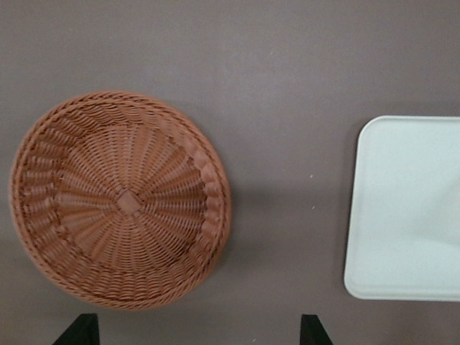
Operator: Can you estimate how wide the basket actually is?
1) 28.9cm
2) 44.4cm
Robot: 1) 28.9cm
